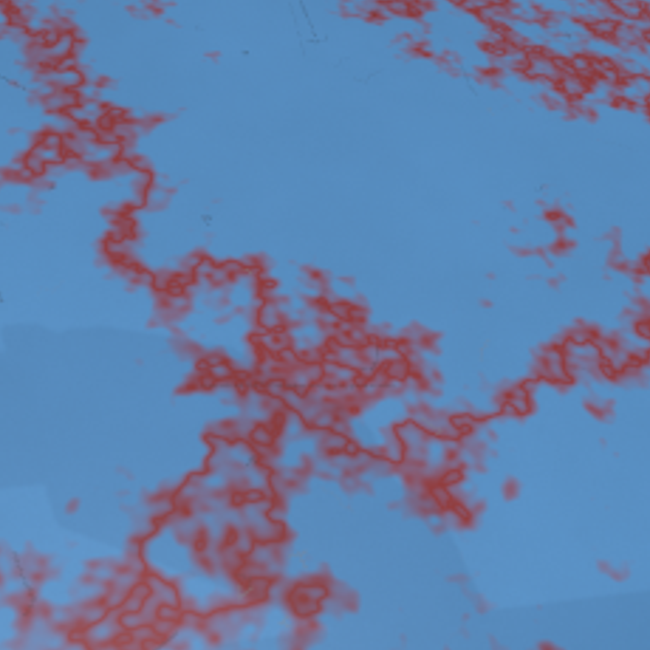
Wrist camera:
does pixel (447,137) sit further than 0.56 m away from the lens -> no
Find the distance between pixel (462,15) and the camera. (Unit: meters) Answer in a sentence. -> That's 0.303 m.
Checking: how far is pixel (462,15) from pixel (261,609)? (Unit: meters) Tell me briefly. -> Estimated: 0.187 m.
Camera distance of pixel (261,609)? (Unit: meters) Tell me briefly. -> Roughly 0.175 m.
Depth estimate for pixel (354,575), please. (Unit: meters) Tell me briefly. -> Maybe 0.182 m.
